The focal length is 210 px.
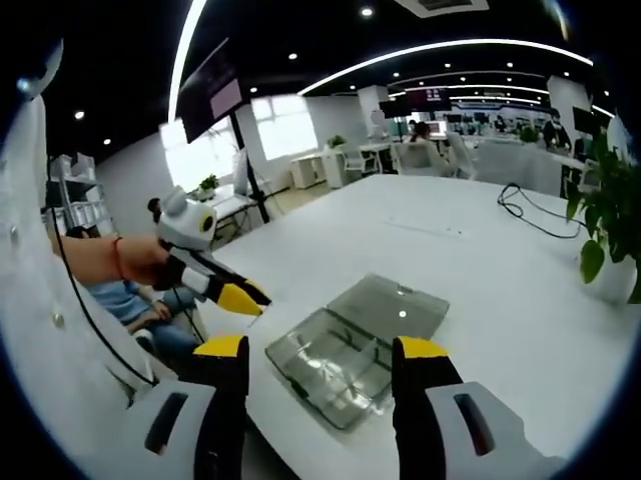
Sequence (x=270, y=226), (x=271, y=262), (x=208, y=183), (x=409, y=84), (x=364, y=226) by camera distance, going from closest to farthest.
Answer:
1. (x=271, y=262)
2. (x=364, y=226)
3. (x=270, y=226)
4. (x=208, y=183)
5. (x=409, y=84)

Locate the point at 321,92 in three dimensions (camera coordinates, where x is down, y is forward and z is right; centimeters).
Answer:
(-449.7, 508.1, -0.6)

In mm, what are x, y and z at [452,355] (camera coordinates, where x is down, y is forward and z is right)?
(153, 222, 181)

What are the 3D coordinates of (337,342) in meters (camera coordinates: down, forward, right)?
(0.152, 0.305, 0.025)

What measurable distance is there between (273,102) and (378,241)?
565.0 centimetres

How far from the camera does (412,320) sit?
0.277 m

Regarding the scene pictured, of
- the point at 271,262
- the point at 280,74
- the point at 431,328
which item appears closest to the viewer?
the point at 431,328

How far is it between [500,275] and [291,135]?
18.747 ft

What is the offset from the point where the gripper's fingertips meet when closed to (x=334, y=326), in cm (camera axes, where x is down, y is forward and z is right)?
(6.6, 18.9, 1.6)

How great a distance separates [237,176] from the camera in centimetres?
97.3

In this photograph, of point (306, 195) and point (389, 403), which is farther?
point (306, 195)

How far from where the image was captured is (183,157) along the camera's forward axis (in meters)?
3.798

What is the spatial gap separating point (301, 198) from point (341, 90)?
3.953m

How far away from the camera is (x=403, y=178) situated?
1076mm

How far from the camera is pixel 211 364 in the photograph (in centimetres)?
6.9

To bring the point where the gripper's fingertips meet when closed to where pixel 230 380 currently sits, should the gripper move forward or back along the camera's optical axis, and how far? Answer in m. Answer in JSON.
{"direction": "back", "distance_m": 0.063}

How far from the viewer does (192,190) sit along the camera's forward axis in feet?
13.366

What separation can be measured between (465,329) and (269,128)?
5624 mm

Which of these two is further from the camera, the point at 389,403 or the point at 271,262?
the point at 271,262

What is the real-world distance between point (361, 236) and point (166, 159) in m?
5.050

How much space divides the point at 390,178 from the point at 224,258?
0.960 m

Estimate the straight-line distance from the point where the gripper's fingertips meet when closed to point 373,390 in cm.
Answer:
16.6

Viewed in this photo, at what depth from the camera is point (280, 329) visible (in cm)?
35.7

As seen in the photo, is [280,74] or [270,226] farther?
[280,74]

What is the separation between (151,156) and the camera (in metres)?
3.336

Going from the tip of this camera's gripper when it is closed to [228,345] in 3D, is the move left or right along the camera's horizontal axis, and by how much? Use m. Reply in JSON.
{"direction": "left", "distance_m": 0.048}

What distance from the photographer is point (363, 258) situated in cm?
49.6
